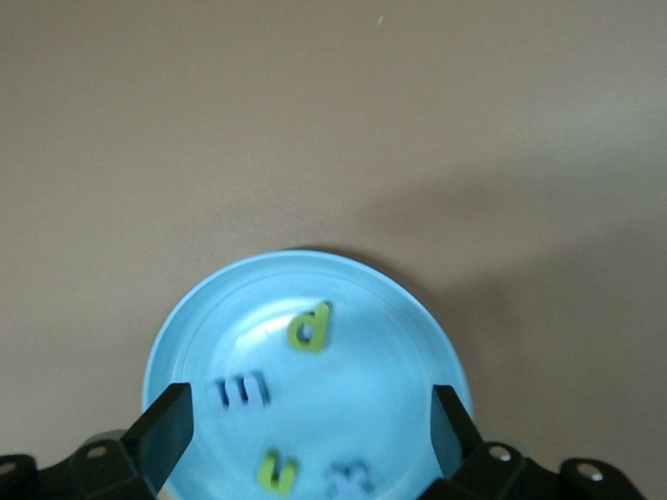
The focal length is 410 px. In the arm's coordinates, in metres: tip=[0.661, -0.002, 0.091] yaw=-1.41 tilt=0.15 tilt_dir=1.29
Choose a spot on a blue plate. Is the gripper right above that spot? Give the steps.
Blue plate: at (386, 353)
Going straight down, the gripper lands at: (340, 348)
Offset right in the picture ≈ 0.029 m
Offset up in the picture ≈ -0.003 m
Picture right, in the arm's axes = (cos(yaw), sin(yaw)) = (cos(-1.41), sin(-1.41)) = (0.160, -0.987)
Picture up, in the arm's axes = (-sin(yaw), cos(yaw)) = (0.987, 0.160)
Move = offset right × picture right + offset up × picture up = 0.029 × (0.160, -0.987) + (-0.003) × (0.987, 0.160) = (0.002, -0.029) m
Target = tip + move = (0.661, -0.002) + (0.002, -0.029) = (0.663, -0.031) m
Length of the move = √(0.002² + (-0.029)²) = 0.029 m
Lined up (within 0.02 m)? 0.029 ≥ 0.02, so no
